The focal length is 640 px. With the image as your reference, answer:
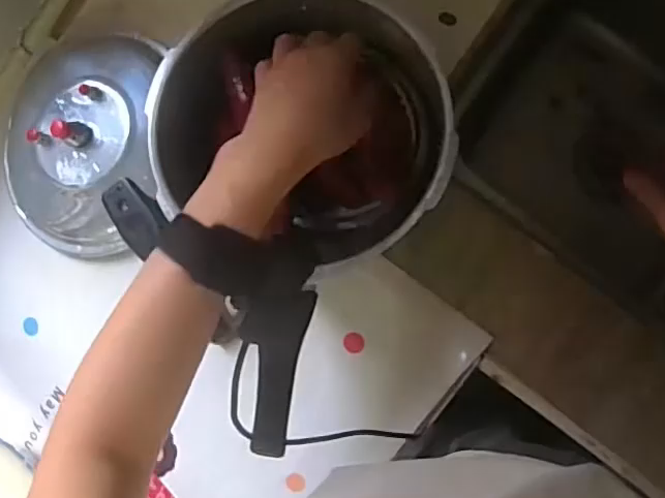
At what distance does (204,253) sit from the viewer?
21.31 inches

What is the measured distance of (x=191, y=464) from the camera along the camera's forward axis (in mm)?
625

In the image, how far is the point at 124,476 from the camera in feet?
1.037

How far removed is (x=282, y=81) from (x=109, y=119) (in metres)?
0.276

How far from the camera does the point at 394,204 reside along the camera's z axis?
1.818ft

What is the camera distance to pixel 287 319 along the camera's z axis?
50.7 cm

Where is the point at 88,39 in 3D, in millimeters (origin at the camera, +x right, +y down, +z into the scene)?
(-276, -247, 669)

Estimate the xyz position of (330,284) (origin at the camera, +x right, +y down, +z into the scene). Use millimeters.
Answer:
(-2, 34, 611)

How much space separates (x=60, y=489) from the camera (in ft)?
0.979

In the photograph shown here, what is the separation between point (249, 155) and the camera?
1.234ft

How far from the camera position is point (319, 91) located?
41.0cm

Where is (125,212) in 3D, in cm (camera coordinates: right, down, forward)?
(-20.3, -3.9, 60.5)

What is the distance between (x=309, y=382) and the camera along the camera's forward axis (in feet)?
1.910
